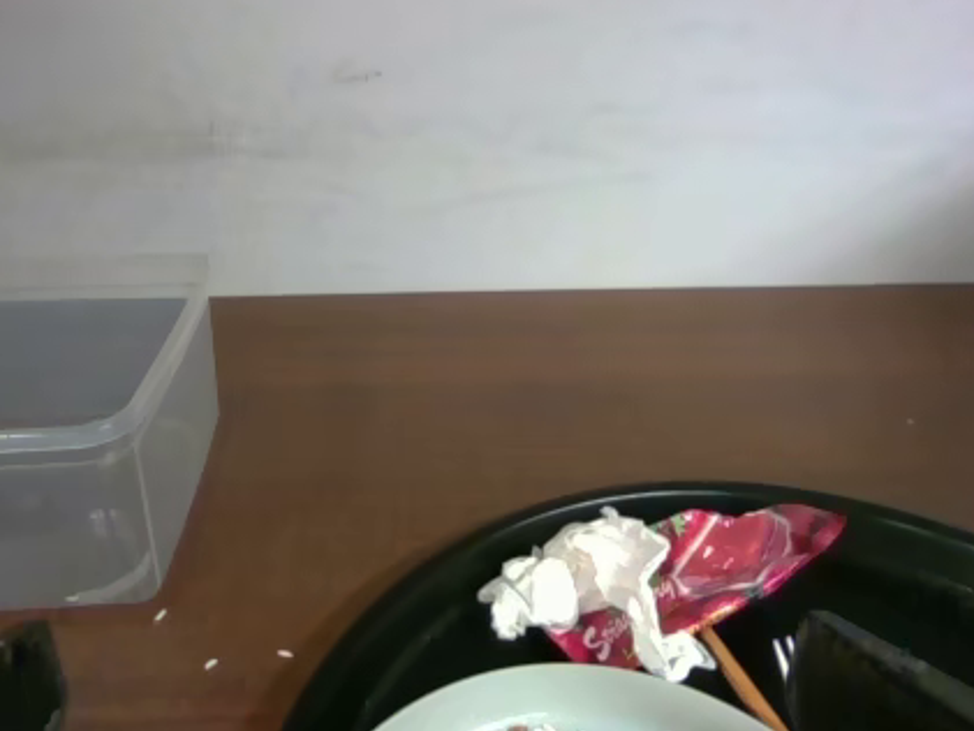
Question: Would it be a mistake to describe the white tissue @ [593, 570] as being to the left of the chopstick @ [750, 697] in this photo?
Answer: no

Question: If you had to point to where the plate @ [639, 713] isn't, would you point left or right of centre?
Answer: left

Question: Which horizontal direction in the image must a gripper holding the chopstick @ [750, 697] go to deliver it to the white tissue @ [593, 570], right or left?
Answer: left

